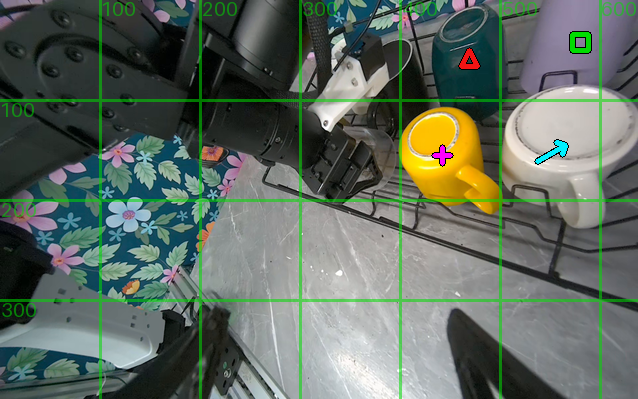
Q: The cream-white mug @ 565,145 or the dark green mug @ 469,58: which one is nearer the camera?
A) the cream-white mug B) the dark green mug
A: A) the cream-white mug
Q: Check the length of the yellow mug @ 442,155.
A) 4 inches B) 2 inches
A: A) 4 inches
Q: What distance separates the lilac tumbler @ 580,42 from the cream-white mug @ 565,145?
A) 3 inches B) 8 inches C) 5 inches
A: C) 5 inches
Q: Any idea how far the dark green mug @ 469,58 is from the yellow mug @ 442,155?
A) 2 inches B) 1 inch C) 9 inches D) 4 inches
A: D) 4 inches
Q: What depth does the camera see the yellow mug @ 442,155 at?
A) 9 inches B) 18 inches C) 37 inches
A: A) 9 inches
